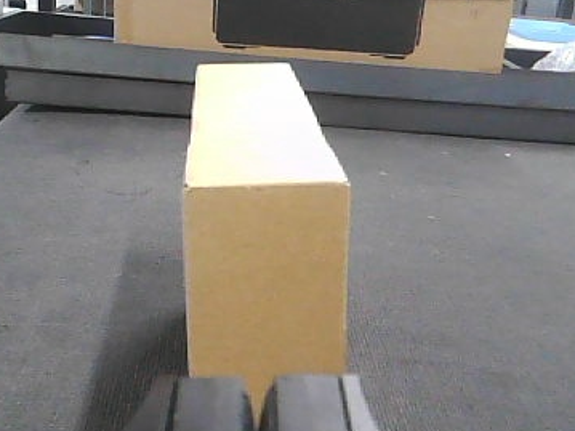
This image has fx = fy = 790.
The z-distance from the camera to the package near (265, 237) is 25 centimetres.
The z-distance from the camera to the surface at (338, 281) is 26 centimetres.
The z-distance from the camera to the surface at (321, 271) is 26 centimetres.
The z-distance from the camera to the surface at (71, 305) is 49 centimetres.
